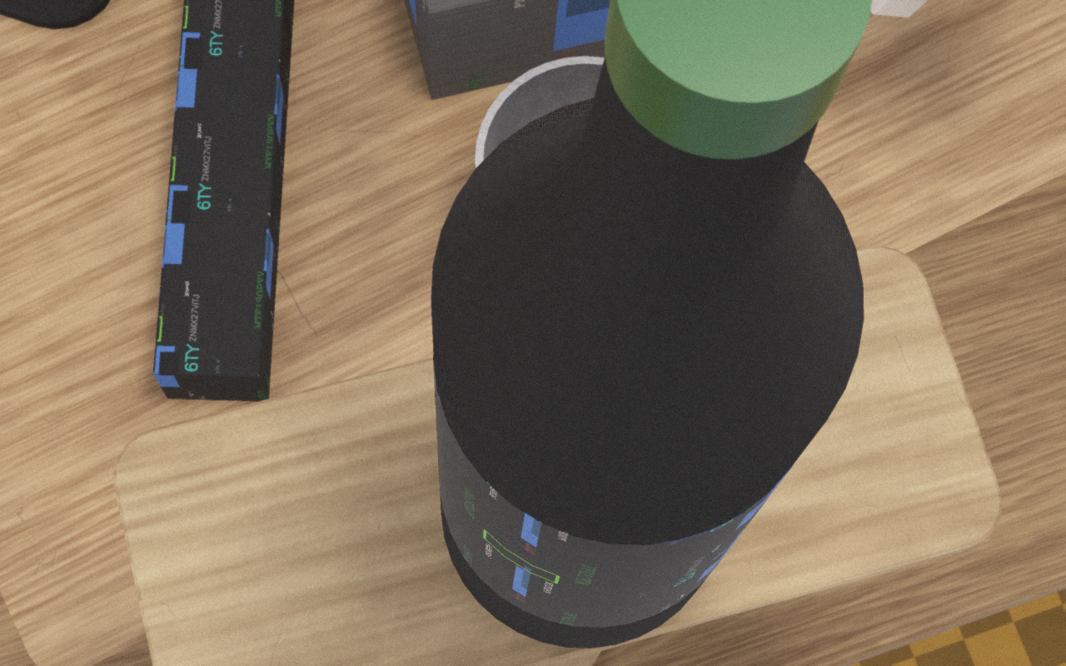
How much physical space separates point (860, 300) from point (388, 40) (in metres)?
0.509

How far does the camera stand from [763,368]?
0.970 feet

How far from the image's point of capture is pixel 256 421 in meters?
0.509

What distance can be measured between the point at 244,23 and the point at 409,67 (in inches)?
3.02

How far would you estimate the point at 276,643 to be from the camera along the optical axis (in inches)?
19.35

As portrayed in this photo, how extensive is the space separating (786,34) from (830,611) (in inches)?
21.74

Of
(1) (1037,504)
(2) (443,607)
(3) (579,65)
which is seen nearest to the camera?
(2) (443,607)

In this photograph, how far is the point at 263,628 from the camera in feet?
1.616

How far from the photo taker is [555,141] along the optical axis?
0.295 metres

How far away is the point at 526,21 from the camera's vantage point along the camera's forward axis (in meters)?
0.748

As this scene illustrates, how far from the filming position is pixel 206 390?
2.429 ft

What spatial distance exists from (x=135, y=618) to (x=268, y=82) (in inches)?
8.64

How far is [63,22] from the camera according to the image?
31.28 inches

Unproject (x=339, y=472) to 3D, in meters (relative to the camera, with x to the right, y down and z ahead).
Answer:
(-0.052, 0.038, 0.505)

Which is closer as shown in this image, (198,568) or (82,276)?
(198,568)

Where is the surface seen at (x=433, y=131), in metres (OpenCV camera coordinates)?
(-0.042, -0.086, 0.794)

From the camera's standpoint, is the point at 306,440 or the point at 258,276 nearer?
the point at 306,440

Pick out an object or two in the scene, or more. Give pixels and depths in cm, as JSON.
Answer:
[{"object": "bottle", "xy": [644, 316], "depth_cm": 28.0}]
